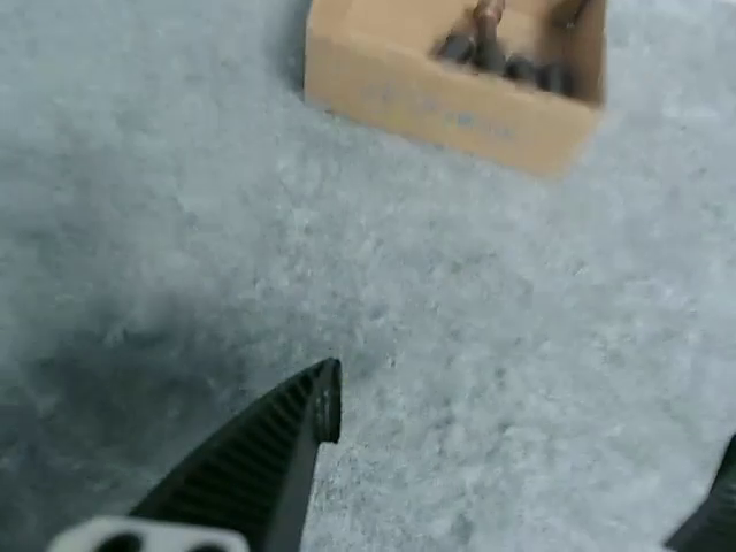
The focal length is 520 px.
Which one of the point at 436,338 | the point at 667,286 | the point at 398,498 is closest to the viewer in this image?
the point at 398,498

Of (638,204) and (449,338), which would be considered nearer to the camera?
(449,338)

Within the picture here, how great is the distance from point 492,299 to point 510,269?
2.1 centimetres

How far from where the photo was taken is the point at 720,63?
379 millimetres

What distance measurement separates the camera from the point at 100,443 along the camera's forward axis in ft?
0.64

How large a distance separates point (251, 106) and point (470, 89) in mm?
119

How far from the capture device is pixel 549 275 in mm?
266

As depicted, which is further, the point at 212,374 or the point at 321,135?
the point at 321,135

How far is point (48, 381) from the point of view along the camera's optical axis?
0.667 feet

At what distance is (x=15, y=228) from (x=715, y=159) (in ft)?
1.28

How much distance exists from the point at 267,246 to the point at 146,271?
0.176ft

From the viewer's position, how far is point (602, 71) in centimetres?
27.3

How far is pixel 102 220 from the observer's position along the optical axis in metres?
0.24

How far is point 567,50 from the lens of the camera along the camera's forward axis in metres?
0.35

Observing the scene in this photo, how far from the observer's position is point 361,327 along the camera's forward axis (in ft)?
0.77

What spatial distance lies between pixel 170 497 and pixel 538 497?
0.17 metres

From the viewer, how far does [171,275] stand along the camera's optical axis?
9.12 inches

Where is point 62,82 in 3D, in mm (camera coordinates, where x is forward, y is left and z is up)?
(272, 167, 102)

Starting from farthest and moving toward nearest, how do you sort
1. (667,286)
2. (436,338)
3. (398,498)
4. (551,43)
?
(551,43) → (667,286) → (436,338) → (398,498)

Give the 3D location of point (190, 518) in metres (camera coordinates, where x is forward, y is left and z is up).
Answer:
(0.079, 0.029, -0.037)

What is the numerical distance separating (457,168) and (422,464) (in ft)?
0.52

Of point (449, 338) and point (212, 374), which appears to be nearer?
point (212, 374)

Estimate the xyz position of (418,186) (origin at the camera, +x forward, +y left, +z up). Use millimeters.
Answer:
(279, -20, 48)
